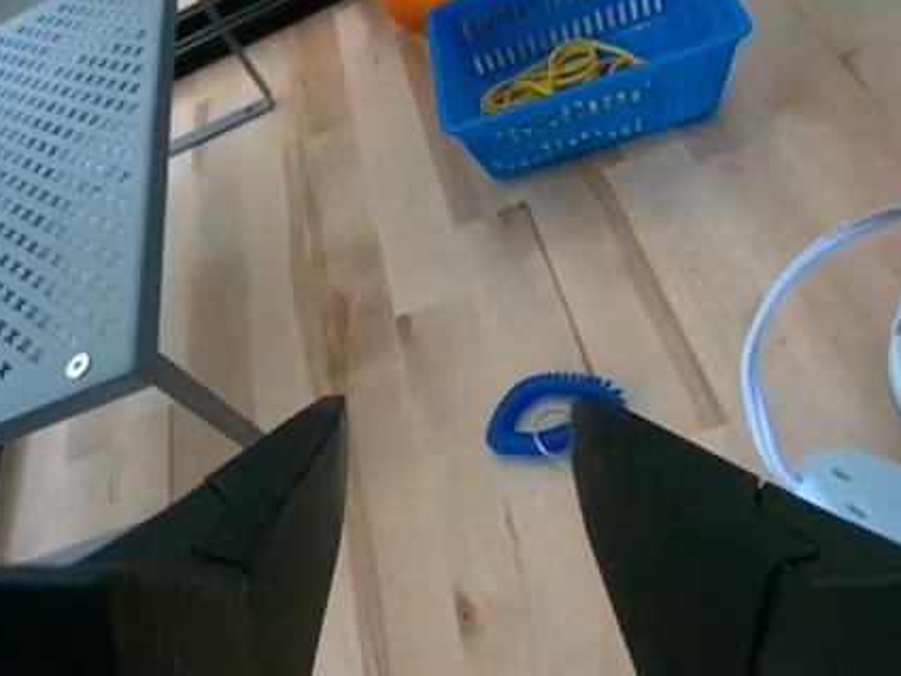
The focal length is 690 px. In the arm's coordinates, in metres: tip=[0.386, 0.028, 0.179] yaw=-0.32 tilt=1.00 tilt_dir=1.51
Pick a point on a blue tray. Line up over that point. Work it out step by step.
Blue tray: at (598, 41)
Where the gripper would land: (624, 622)
Error right in the picture ≈ 0.042 m, after correcting for the viewing angle (in raw pixels, the point is left of the landing spot)
Error up in the picture ≈ 0.313 m
Picture right, in the arm's axes = (cos(yaw), sin(yaw)) = (cos(-0.32), sin(-0.32)) = (0.949, -0.315)
Picture up, in the arm's axes = (-sin(yaw), cos(yaw)) = (0.315, 0.949)
Move = error right × picture right + error up × picture up = 0.042 × (0.949, -0.315) + 0.313 × (0.315, 0.949) = (0.138, 0.284) m
New position = tip + move = (0.386, 0.028) + (0.138, 0.284) = (0.524, 0.312) m
Length of the move = √(0.138² + 0.284²) = 0.316 m
Lined up to begin with (within 0.02 m)? 0.316 ≥ 0.02, so no
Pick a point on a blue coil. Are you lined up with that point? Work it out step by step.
Blue coil: at (549, 415)
Where the gripper would land: (624, 622)
Error right in the picture ≈ -0.019 m
Error up in the picture ≈ 0.088 m
Picture right, in the arm's axes = (cos(yaw), sin(yaw)) = (cos(-0.32), sin(-0.32)) = (0.949, -0.315)
Picture up, in the arm's axes = (-sin(yaw), cos(yaw)) = (0.315, 0.949)
Move = error right × picture right + error up × picture up = -0.019 × (0.949, -0.315) + 0.088 × (0.315, 0.949) = (0.010, 0.089) m
New position = tip + move = (0.386, 0.028) + (0.010, 0.089) = (0.396, 0.117) m
Length of the move = √(0.010² + 0.089²) = 0.090 m
Lined up (within 0.02 m)? 0.090 ≥ 0.02, so no
